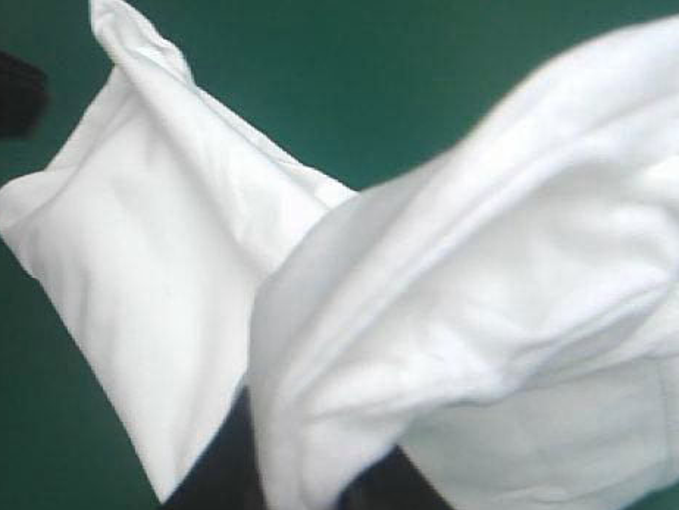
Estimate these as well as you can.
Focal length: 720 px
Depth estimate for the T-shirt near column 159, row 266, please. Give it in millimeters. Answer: Depth: 347 mm.
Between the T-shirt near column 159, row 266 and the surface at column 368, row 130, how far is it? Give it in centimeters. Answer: Somewhere around 12 cm.
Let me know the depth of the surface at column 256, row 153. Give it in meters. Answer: 0.35 m from the camera.
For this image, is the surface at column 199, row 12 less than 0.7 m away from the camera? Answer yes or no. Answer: yes
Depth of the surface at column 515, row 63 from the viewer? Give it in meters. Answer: It's about 0.34 m away.
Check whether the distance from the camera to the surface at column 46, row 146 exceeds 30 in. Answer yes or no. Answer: no
